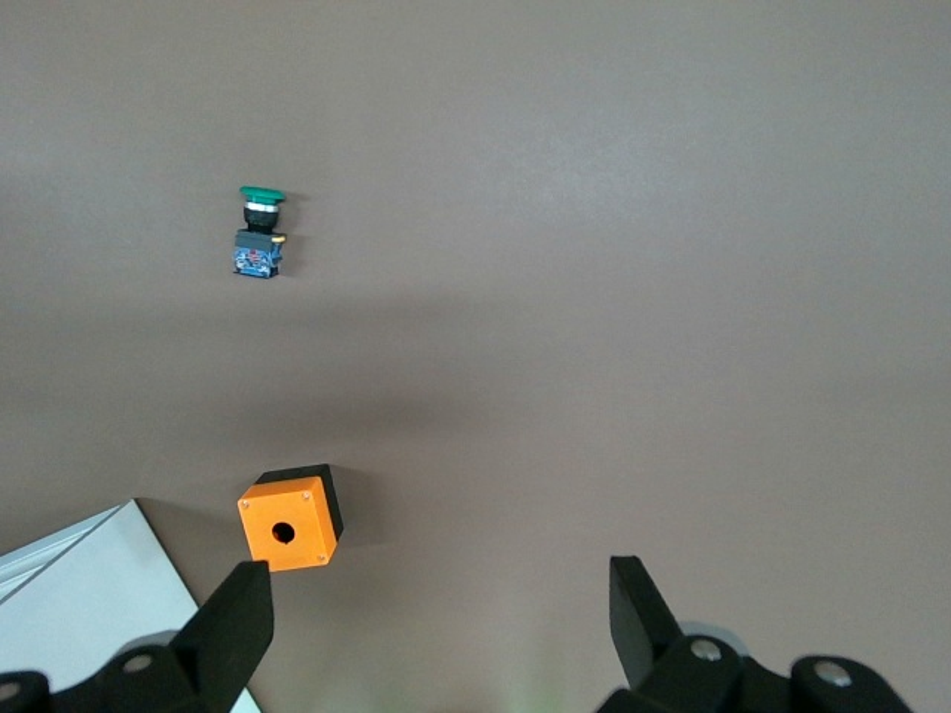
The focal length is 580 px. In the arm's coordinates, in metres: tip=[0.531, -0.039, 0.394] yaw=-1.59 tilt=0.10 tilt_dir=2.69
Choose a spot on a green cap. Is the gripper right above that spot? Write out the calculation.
Green cap: at (265, 196)
Spot straight below the gripper: (480, 335)
Gap right in the image ≈ -0.186 m
Gap up in the image ≈ 0.129 m
Image right, in the arm's axes = (cos(yaw), sin(yaw)) = (cos(-1.59), sin(-1.59)) = (-0.019, -1.000)
Image up, in the arm's axes = (-sin(yaw), cos(yaw)) = (1.000, -0.019)
Move = gap right × image right + gap up × image up = -0.186 × (-0.019, -1.000) + 0.129 × (1.000, -0.019) = (0.133, 0.184) m
New position = tip + move = (0.531, -0.039) + (0.133, 0.184) = (0.664, 0.145) m
Distance to move = √(0.133² + 0.184²) = 0.227 m
Lined up (within 0.02 m)? 0.227 ≥ 0.02, so no
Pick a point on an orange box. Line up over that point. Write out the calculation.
Orange box: at (291, 520)
Spot straight below the gripper: (480, 335)
Gap right in the image ≈ -0.177 m
Gap up in the image ≈ -0.163 m
Image right, in the arm's axes = (cos(yaw), sin(yaw)) = (cos(-1.59), sin(-1.59)) = (-0.019, -1.000)
Image up, in the arm's axes = (-sin(yaw), cos(yaw)) = (1.000, -0.019)
Move = gap right × image right + gap up × image up = -0.177 × (-0.019, -1.000) + (-0.163) × (1.000, -0.019) = (-0.160, 0.180) m
New position = tip + move = (0.531, -0.039) + (-0.160, 0.180) = (0.371, 0.141) m
Distance to move = √((-0.160)² + 0.180²) = 0.241 m
Lined up to begin with (within 0.02 m)? 0.241 ≥ 0.02, so no
